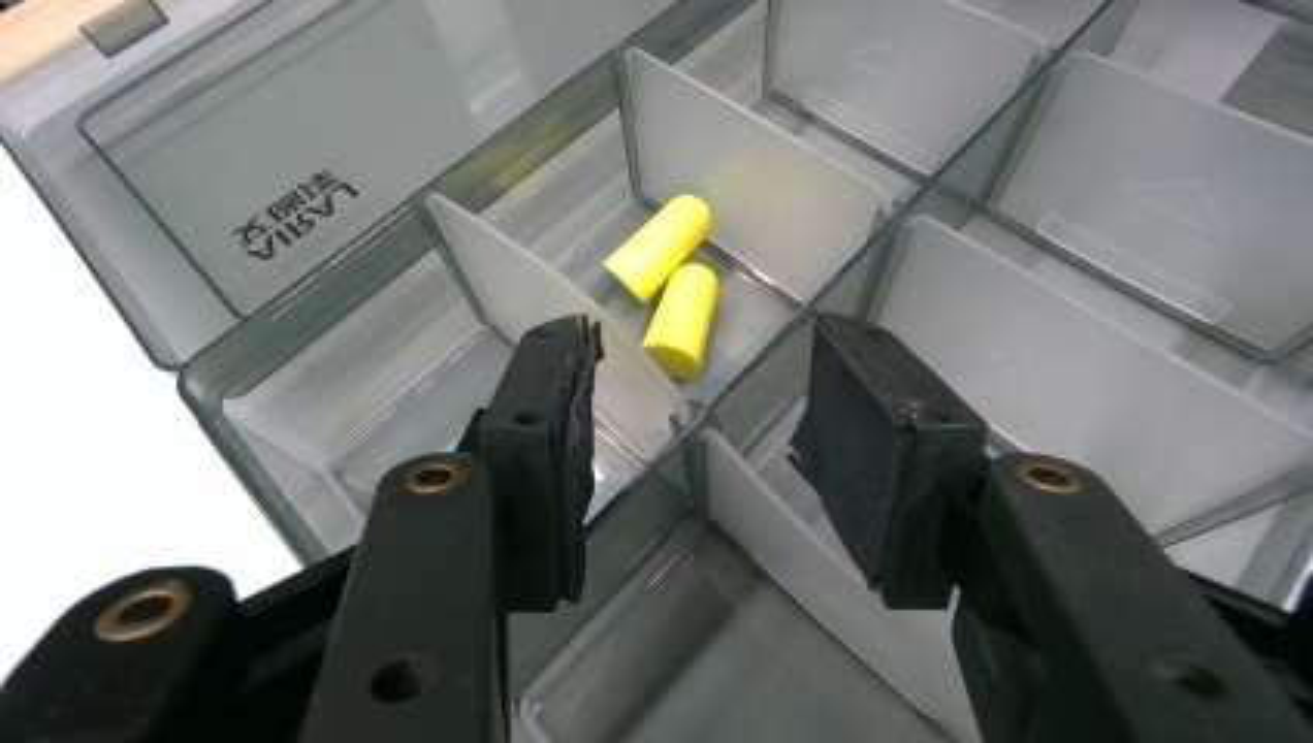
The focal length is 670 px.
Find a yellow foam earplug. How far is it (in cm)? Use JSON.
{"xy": [664, 243], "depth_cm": 13.9}
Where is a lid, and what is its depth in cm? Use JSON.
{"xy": [224, 131], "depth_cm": 19.0}
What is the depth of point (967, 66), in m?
0.13
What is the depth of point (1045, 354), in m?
0.10
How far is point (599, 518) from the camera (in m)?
0.08
